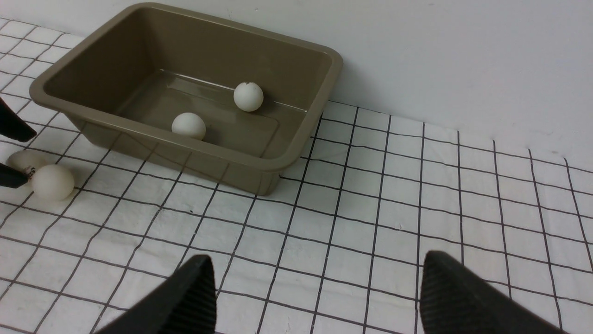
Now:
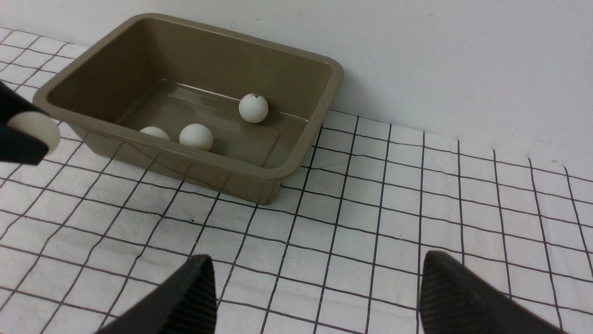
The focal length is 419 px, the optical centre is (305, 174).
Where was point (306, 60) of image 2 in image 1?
[306, 50]
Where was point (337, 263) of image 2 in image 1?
[336, 253]
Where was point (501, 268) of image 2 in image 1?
[500, 258]
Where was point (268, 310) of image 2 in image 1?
[267, 300]
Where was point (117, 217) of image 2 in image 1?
[116, 208]
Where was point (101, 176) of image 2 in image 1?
[99, 167]
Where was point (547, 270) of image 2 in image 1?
[546, 260]
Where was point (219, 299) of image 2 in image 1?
[218, 290]
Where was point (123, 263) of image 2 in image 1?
[122, 254]
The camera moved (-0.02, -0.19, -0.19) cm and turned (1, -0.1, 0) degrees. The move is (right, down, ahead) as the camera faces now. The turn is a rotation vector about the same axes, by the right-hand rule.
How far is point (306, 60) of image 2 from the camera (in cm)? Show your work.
Same point in image 1: (306, 50)
Lens distortion: small
With the camera's turn undone = (306, 50) rotated by (-1, 0.1, 0) degrees = (307, 58)
Parallax in y = 58 - 60 = -2 px, too small to triangulate
Depth by eye ≈ 55.1 cm
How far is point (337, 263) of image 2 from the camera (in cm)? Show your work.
Same point in image 1: (336, 253)
Lens distortion: small
With the camera's turn undone = (336, 253) rotated by (-1, 0.1, 0) degrees = (337, 261)
Parallax in y = 261 - 263 = -2 px, too small to triangulate
Depth by eye ≈ 45.3 cm
